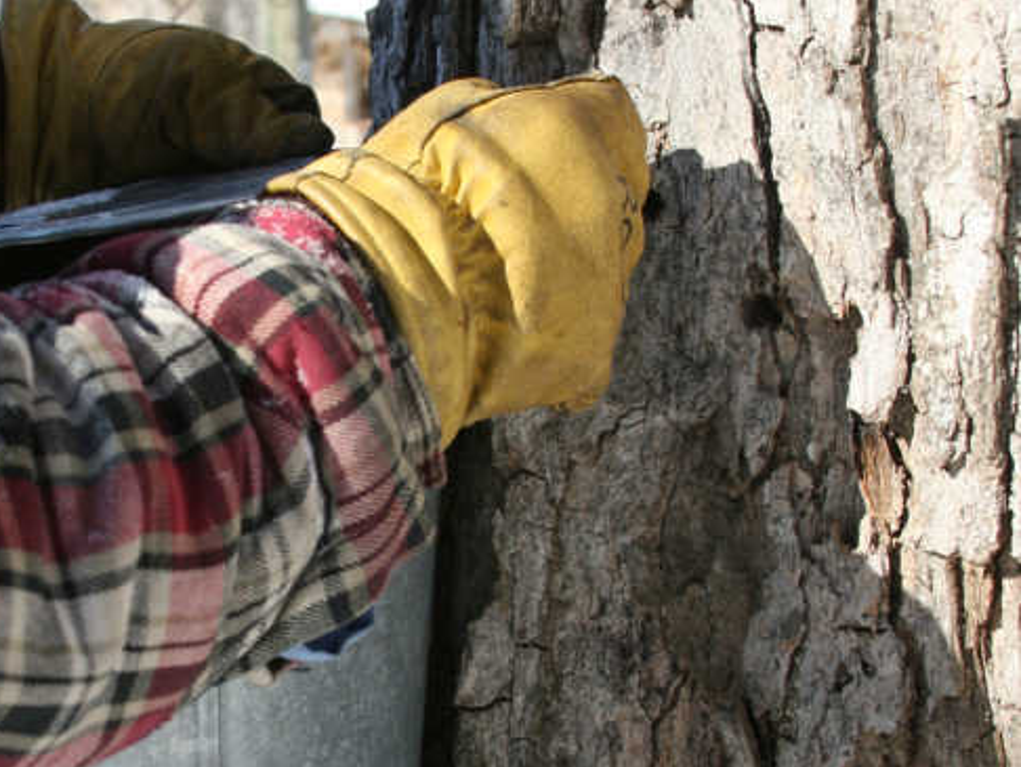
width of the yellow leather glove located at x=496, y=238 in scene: 4.5 inches
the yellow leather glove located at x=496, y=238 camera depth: 36.2 inches
